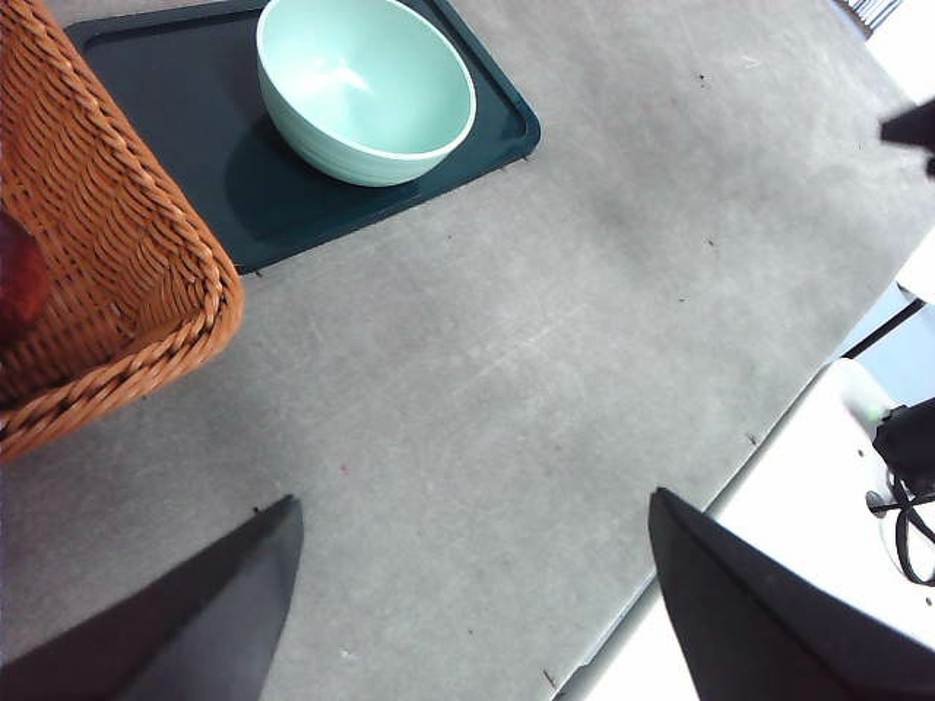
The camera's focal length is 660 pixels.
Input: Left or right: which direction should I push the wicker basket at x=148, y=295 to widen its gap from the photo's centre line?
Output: left
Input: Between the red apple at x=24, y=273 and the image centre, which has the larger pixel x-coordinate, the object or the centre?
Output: the centre
